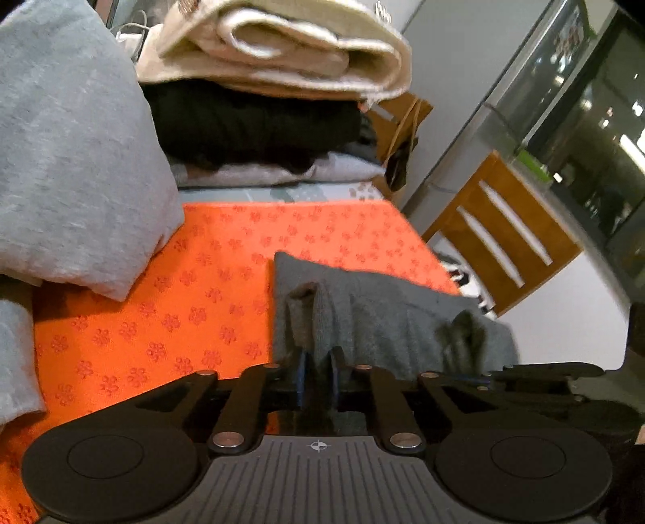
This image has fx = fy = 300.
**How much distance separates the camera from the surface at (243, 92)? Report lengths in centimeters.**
21.0 cm

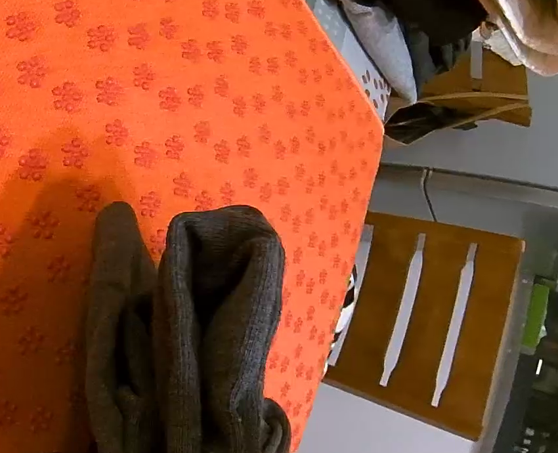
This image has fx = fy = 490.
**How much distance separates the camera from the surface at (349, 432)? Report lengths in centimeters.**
155.1 cm

